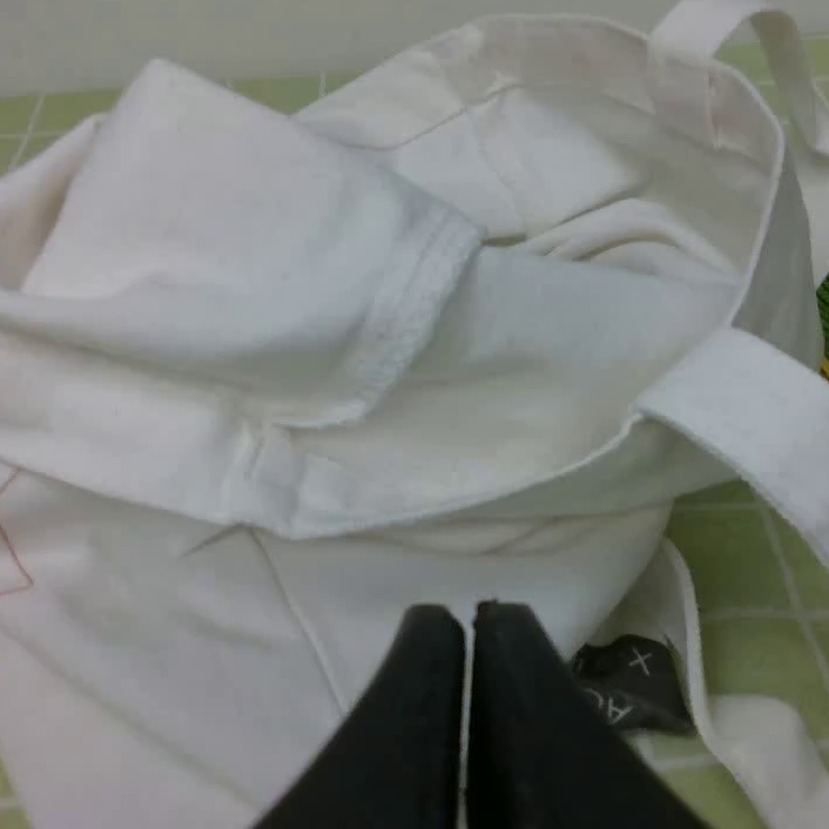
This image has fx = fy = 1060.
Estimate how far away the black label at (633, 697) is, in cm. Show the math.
Physical size ≈ 2.3 cm
Opposite edges: (617, 637), (643, 730)
Apparent size = √((643 − 617)² + (730 − 637)²) = 97 px
Depth = focal length × physical size / apparent size = 1060 × 2.3 / 97 = 25.1 cm
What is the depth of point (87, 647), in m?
0.237
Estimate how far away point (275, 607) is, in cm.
23.0
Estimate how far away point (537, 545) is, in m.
0.226
